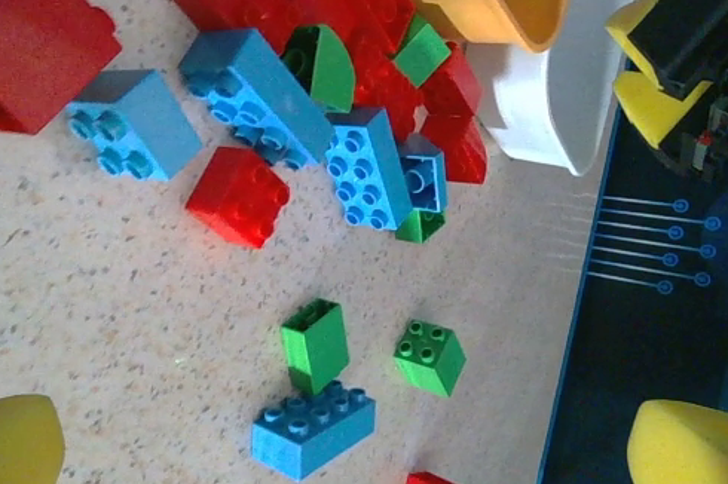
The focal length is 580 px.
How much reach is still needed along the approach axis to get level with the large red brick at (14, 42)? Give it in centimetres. 8.3 cm.
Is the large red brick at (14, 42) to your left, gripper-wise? Yep.
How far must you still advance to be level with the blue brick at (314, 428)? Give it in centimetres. 13.5 cm.
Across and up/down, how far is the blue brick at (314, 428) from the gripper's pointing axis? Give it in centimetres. 1.4 cm left, then 14.6 cm down.
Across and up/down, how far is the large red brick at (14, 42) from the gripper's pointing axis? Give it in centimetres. 8.5 cm left, then 4.6 cm up.
